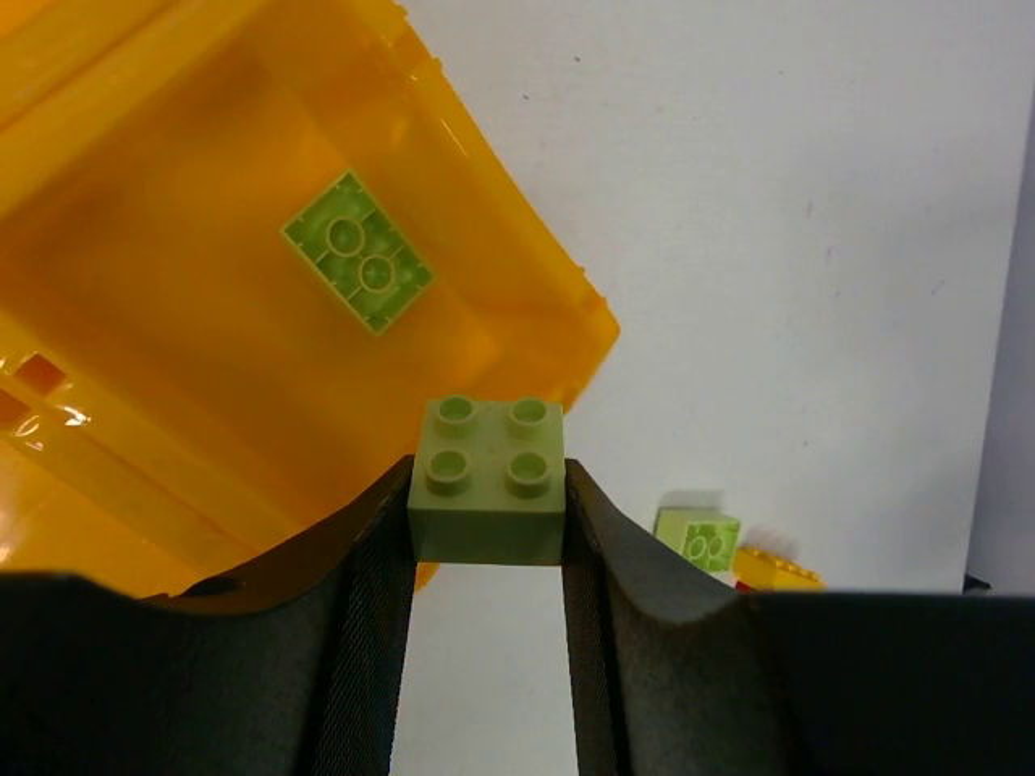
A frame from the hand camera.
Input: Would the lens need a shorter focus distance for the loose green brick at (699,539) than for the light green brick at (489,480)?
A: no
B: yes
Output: A: no
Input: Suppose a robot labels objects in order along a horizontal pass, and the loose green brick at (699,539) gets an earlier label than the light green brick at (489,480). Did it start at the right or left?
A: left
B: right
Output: B: right
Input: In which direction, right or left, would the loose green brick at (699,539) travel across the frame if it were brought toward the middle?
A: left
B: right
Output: A: left
